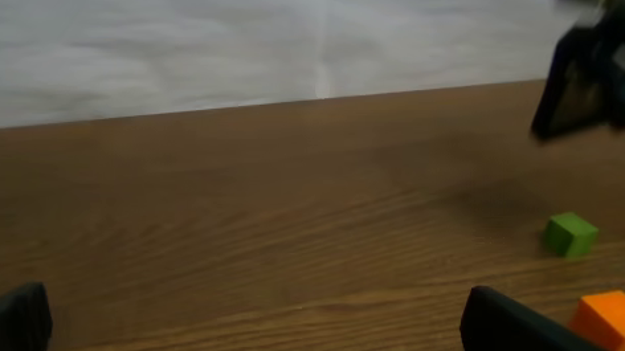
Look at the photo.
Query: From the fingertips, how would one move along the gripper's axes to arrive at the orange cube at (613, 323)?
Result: It's 18.0 centimeters to the right, 10.0 centimeters down and 9.7 centimeters forward.
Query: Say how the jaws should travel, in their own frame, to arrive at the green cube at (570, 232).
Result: In gripper coordinates, the offset from the fingertips to the green cube at (570, 232) is 25.3 centimeters to the right, 14.4 centimeters down and 23.5 centimeters forward.
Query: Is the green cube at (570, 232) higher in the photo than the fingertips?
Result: Yes.
